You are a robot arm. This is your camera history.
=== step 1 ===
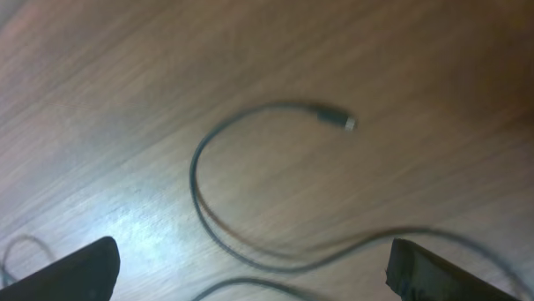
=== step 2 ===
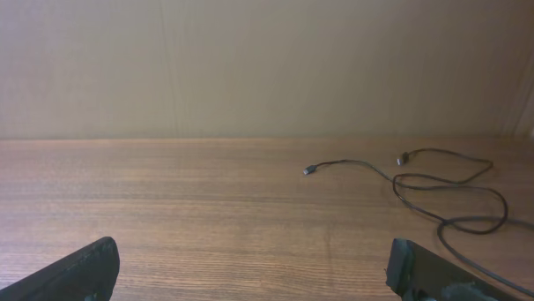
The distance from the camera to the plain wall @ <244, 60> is 23 inches.
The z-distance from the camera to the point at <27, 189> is 18 inches.
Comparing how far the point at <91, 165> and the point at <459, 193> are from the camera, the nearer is the point at <459, 193>.
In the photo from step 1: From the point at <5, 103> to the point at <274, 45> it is 14 inches.
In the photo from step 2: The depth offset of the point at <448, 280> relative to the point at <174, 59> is -20 inches.
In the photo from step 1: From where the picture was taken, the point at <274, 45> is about 10 inches away.
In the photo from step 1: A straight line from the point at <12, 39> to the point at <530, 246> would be 22 inches long.
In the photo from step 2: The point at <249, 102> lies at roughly 24 inches from the camera.
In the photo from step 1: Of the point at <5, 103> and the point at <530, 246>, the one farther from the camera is the point at <5, 103>.
